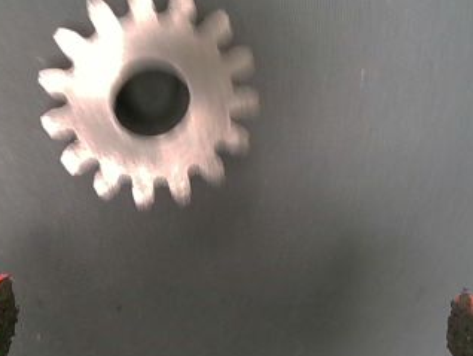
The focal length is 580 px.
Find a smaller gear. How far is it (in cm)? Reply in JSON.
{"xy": [150, 96], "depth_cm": 12.9}
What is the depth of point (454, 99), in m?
0.150
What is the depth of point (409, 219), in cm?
15.8
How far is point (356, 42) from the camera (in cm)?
14.2
